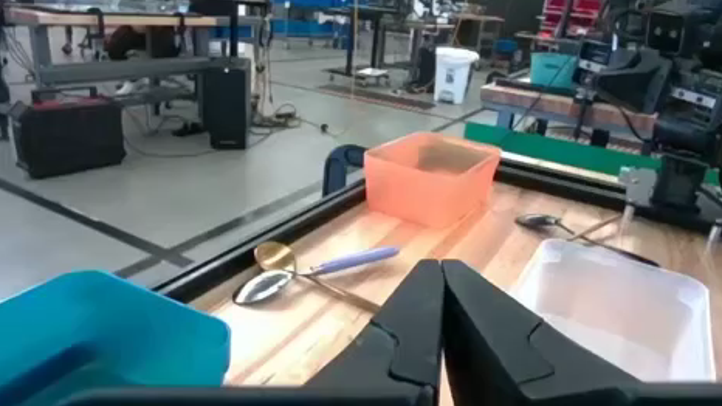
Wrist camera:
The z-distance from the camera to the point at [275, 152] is 377.0 cm.
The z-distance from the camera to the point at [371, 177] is 61.1 cm.
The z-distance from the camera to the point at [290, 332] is 38.6 cm.
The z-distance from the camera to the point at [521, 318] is 7.4 cm.
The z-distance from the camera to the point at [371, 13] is 529.6 cm.
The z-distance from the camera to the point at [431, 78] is 571.0 cm.
